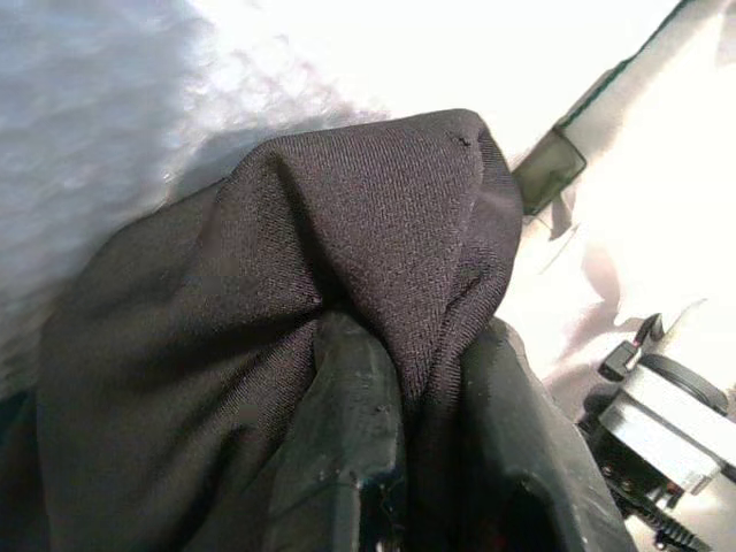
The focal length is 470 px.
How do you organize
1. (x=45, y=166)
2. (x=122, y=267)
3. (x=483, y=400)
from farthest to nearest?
(x=122, y=267), (x=45, y=166), (x=483, y=400)

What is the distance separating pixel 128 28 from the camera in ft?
0.249

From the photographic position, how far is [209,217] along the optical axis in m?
0.101

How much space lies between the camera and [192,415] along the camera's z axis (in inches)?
3.77

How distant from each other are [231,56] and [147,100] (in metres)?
0.018

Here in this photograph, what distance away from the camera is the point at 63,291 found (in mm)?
121

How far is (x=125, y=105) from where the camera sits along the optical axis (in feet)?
0.285

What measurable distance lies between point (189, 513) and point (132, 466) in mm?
16

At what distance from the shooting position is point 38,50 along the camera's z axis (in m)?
0.070

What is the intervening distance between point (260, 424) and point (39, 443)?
62 millimetres

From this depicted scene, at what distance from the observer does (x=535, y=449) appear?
57 millimetres

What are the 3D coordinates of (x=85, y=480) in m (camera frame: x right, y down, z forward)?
(-0.064, 0.046, 0.102)

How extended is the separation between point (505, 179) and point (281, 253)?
49 millimetres

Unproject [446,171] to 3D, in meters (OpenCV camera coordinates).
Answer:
(0.013, -0.018, 0.085)

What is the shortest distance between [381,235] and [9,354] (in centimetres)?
11.9

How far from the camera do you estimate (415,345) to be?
0.243 ft

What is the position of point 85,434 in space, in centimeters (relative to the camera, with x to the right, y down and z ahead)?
(-6.4, 3.7, 10.3)

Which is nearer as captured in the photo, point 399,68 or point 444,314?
point 444,314

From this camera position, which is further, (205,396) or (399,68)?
(399,68)

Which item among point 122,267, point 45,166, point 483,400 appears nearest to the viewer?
point 483,400

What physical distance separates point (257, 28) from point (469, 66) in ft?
0.283

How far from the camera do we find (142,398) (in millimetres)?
101

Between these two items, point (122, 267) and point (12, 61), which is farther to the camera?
point (122, 267)
